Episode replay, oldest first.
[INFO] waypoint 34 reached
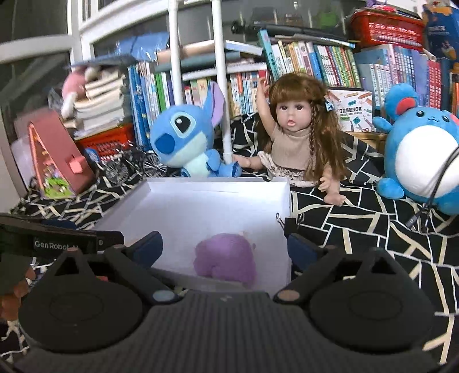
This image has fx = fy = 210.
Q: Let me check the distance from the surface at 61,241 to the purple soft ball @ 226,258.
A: It's about 16.7 cm.
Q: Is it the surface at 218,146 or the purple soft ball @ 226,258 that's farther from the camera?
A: The more distant is the surface at 218,146.
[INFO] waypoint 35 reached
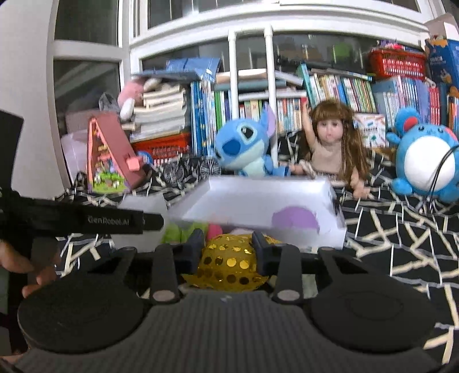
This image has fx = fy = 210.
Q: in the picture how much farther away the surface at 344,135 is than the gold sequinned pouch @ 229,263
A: Approximately 33.2 cm.
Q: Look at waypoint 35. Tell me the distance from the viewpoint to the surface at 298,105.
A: Maybe 57.2 cm.
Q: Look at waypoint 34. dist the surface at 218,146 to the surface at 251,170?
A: It comes to 10.7 cm.
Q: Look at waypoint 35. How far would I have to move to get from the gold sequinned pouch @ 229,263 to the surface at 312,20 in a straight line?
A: Best guess: 85.2 cm.
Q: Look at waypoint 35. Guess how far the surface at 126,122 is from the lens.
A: I'd estimate 63.2 cm.
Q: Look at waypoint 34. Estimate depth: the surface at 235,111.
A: 49.0 cm or so.
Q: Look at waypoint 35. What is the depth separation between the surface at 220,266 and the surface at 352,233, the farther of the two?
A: Just about 18.7 cm.
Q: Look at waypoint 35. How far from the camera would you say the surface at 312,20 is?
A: 57.4 cm.
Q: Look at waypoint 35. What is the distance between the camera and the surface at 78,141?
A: 62.2 cm from the camera.
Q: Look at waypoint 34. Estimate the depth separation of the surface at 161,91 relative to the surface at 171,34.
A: About 8.7 cm.
